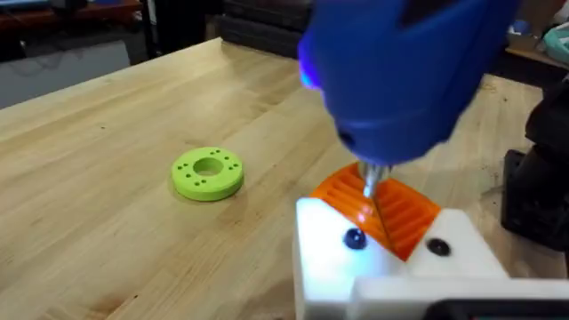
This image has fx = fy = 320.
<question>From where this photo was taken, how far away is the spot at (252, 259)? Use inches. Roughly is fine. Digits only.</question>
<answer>13</answer>
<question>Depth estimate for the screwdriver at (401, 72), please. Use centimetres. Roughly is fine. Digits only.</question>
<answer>7</answer>
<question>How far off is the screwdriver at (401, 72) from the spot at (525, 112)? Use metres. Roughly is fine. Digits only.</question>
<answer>0.78</answer>
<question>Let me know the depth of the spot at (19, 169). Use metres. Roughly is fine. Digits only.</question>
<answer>0.40</answer>
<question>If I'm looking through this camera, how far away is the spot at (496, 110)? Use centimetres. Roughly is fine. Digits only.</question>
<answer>67</answer>
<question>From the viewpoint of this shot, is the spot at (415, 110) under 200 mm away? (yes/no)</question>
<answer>Yes</answer>
